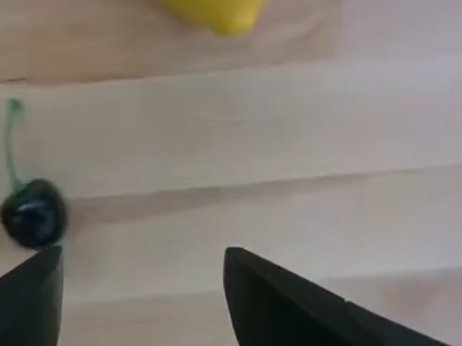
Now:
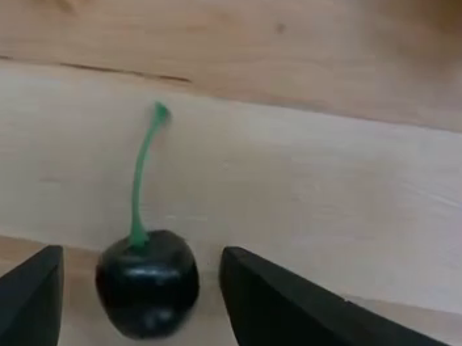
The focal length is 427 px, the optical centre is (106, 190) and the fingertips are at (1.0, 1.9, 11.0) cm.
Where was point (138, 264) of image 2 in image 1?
[21, 203]
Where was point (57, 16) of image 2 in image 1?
out of view
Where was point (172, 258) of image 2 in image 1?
[42, 194]
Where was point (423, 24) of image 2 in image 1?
[151, 13]
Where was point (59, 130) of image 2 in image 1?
out of view
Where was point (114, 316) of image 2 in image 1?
[17, 239]
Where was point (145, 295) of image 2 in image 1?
[34, 223]
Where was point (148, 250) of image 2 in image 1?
[27, 193]
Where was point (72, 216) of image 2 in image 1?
out of view
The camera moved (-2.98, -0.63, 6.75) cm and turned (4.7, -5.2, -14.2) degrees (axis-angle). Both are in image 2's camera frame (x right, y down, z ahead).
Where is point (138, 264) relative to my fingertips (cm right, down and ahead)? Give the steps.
In image 1: (21, 203)
Lens distortion: small
Without the rotation = (21, 203) rotated by (-4.7, 5.2, 14.2) degrees = (55, 221)
Parallax in x = 55 - 138 = -83 px
Pixels from centre = 55 - 106 = -51 px
Depth = (focal length · move right - pixels from centre · move ahead) / parallax = (427 · (-2.98) - (-51) · 6.75) / (-83) = (-1272.46 - (-344.25)) / (-83) = -928.21 / (-83) = 11.2 cm
Right of the camera = (x - centre x) · depth / focal length = (138 - 106) · 11.2 / 427 = 0.8 cm
Down from the camera = (y - centre y) · depth / focal length = (264 - 190) · 11.2 / 427 = 1.9 cm
Offset = (right, down, depth) - fingertips = (0.8, 1.9, 11.2) - (1.0, 1.9, 11.0) = (-0.2, 0.0, 0.2) cm
Between the fingers? yes
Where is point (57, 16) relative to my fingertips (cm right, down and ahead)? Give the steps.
In image 1: out of view, so can't triangulate
Depth by eye ≈ 12.0 cm
Right of the camera = (x - centre x) · depth / focal length = (57 - 106) · 12.0 / 427 = -1.4 cm
Down from the camera = (y - centre y) · depth / focal length = (16 - 190) · 12.0 / 427 = -4.9 cm
Offset = (right, down, depth) - fingertips = (-1.4, -4.9, 12.0) - (1.0, 1.9, 11.0) = (-2.4, -6.8, 1.0) cm
Between the fingers? no
